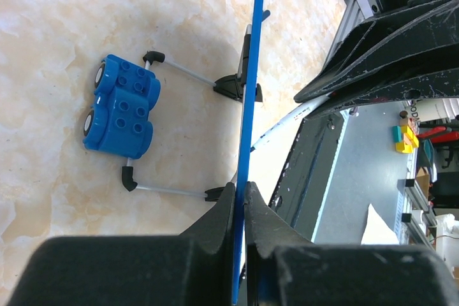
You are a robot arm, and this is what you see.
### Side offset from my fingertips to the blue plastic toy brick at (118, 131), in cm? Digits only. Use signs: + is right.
-10.7

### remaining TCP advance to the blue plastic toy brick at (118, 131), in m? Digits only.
0.087

